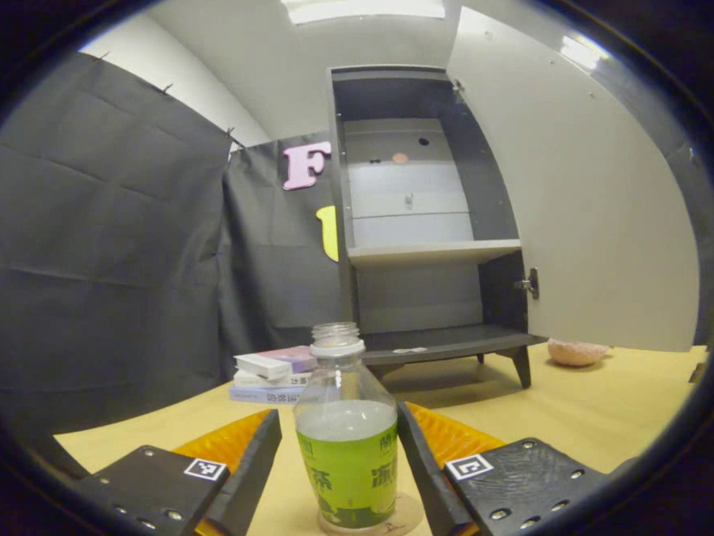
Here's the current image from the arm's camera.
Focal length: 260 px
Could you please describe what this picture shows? A gripper reaches around an uncapped clear bottle with a green label on a yellow surface, with an open cabinet, some stacked boxes and dark curtains behind it.
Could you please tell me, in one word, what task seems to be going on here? Grasping
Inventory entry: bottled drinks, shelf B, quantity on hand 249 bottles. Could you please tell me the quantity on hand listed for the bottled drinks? The quantity on hand is 249 bottles.
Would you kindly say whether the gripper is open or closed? The gripper is partly open, with its jaws on either side of a bottle.
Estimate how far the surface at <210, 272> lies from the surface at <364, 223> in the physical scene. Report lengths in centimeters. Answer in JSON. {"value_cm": 48}
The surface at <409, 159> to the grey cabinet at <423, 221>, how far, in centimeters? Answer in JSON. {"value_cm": 16}
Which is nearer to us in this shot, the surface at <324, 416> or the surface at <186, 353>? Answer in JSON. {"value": "surface at <324, 416>"}
